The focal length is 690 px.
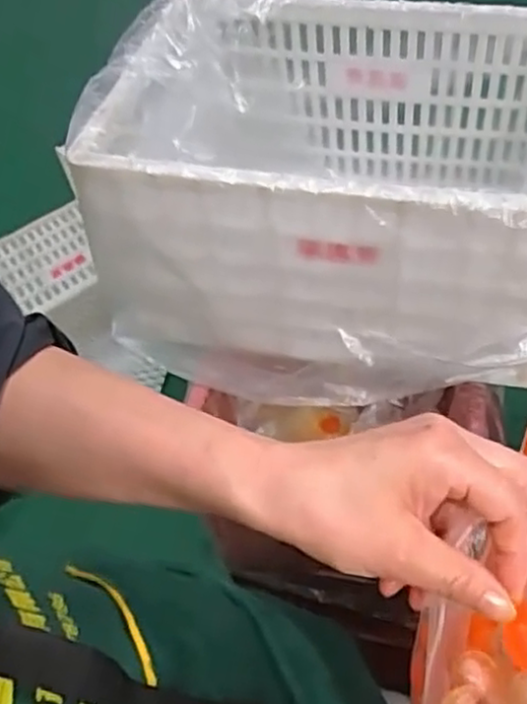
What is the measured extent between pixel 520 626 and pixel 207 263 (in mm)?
454

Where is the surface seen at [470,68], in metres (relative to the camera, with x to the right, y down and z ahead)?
(0.235, -0.323, 0.734)

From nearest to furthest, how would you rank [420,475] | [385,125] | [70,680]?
[420,475]
[70,680]
[385,125]

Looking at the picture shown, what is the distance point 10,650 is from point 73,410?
125 millimetres

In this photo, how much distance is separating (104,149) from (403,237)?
0.269 m

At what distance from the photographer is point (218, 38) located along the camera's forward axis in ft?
2.471

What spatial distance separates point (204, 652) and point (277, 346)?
0.303m

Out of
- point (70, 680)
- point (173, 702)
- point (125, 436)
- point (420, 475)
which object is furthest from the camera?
point (173, 702)

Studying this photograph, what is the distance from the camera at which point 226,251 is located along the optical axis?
65.9 cm

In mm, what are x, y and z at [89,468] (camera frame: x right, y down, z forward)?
(-86, 56, 370)

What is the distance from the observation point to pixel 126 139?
2.039ft

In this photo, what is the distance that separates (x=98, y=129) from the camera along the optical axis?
612 mm

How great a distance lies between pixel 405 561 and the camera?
0.993ft

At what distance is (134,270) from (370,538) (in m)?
0.454

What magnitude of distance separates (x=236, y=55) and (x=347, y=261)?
347mm

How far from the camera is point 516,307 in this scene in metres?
0.604

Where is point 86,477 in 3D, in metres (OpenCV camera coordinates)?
(-0.088, 0.061, 0.374)

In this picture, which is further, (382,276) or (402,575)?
(382,276)

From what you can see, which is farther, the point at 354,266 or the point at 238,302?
the point at 238,302

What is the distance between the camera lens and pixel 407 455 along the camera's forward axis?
0.301 metres

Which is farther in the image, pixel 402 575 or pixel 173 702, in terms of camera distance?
pixel 173 702

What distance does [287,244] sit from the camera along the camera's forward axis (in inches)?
24.74

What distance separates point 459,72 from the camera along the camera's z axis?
2.432 ft
